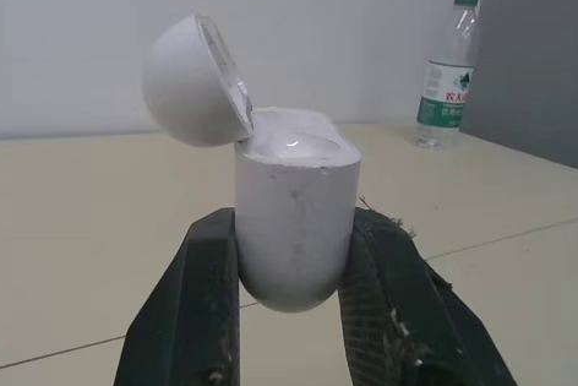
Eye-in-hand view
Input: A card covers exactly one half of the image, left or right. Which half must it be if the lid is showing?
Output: Right.
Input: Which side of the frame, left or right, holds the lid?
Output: Left.
